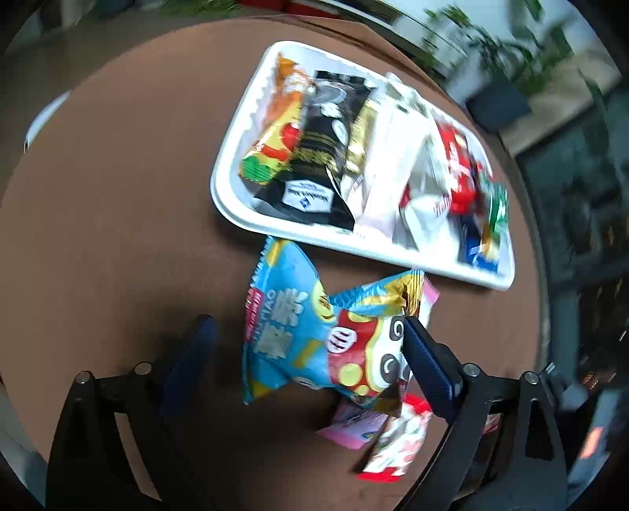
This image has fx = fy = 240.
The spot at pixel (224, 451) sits 4.4 in from the camera.
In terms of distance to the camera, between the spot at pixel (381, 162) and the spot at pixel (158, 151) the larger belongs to the spot at pixel (381, 162).
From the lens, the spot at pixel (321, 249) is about 6.8 in away.
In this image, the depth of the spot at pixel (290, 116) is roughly 6.1 in.
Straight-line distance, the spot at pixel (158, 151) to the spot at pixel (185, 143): 0.9 in.
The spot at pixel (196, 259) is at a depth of 5.4 in.
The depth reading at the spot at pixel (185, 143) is 6.0 in.
